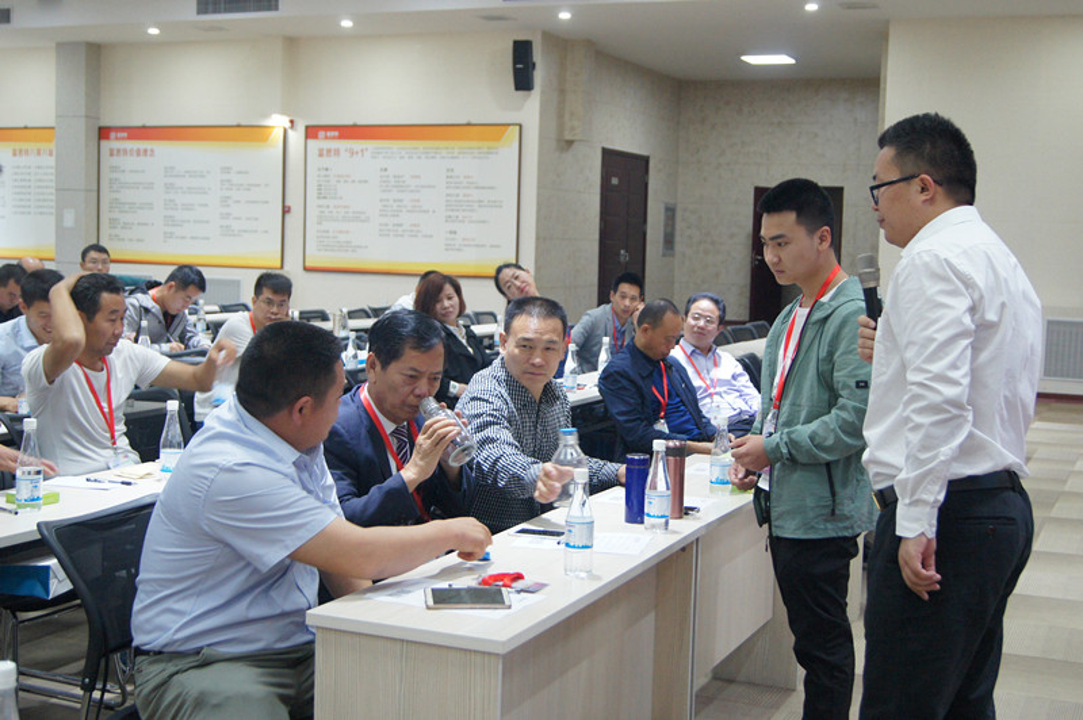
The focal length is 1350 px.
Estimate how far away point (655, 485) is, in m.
3.337
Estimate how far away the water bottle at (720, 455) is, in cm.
405.7
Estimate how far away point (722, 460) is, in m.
4.025
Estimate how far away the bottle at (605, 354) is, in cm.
735.2
